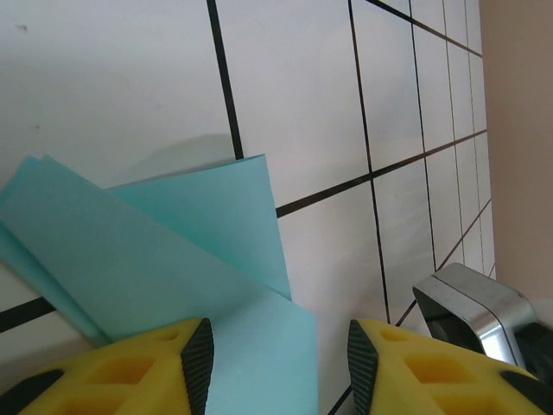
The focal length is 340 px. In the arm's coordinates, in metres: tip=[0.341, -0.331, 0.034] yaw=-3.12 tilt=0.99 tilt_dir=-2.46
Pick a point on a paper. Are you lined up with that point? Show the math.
Paper: at (174, 260)
Spot straight below the gripper: (222, 320)
Error right in the image ≈ -0.019 m
Error up in the image ≈ 0.020 m
Image right, in the arm's axes = (cos(yaw), sin(yaw)) = (cos(-3.12), sin(-3.12)) = (-1.000, -0.022)
Image up, in the arm's axes = (-sin(yaw), cos(yaw)) = (0.022, -1.000)
Move = error right × image right + error up × image up = -0.019 × (-1.000, -0.022) + 0.020 × (0.022, -1.000) = (0.019, -0.020) m
Target = tip + move = (0.341, -0.331) + (0.019, -0.020) = (0.360, -0.351) m
Distance to move = √(0.019² + (-0.020)²) = 0.028 m
Lined up (within 0.02 m)? 0.028 ≥ 0.02, so no
